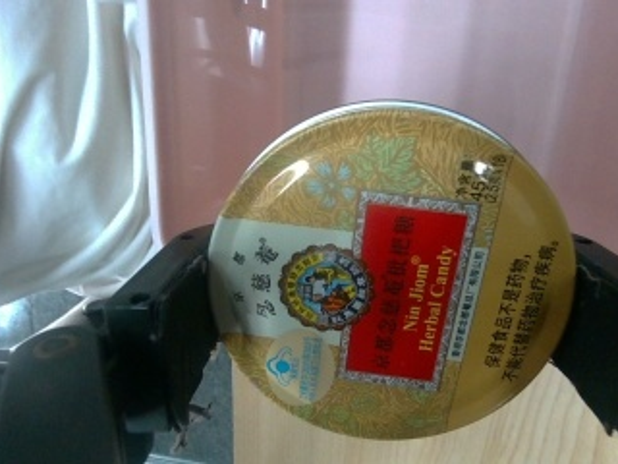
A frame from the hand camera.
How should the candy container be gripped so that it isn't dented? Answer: Gently, by its opposite sides
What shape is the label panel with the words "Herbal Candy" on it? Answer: Rectangular
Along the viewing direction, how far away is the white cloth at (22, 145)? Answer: approximately 255 mm
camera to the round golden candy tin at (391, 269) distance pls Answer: approximately 78 mm
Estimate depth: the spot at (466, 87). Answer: approximately 208 mm
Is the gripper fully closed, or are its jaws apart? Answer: Jaws apart, around a tin
